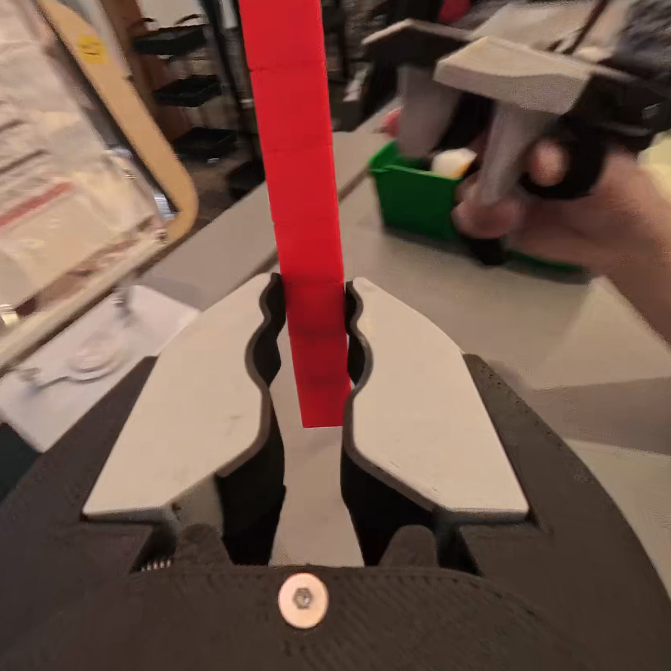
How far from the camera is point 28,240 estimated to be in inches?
13.46

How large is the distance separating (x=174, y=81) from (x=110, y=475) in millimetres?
3212

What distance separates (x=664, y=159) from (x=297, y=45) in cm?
84.1

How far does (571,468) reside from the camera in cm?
7.4

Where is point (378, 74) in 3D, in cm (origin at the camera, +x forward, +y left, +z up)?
(108.1, -10.7, 70.3)

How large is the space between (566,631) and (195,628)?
4.4cm

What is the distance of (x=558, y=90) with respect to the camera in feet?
0.483

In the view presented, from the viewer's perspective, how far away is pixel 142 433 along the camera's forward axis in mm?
74

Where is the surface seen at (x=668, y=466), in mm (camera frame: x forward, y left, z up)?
(349, -258, -100)

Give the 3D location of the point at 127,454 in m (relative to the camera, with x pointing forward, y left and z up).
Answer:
(0.071, 0.036, -0.020)

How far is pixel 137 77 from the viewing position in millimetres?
2551

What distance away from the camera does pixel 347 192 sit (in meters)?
0.712

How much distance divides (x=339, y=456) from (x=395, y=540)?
333 mm

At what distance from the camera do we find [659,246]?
248mm

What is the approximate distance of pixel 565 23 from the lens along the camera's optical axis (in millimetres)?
1259

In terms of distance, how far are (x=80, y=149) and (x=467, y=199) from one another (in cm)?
35.1

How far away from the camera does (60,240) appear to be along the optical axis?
1.178ft
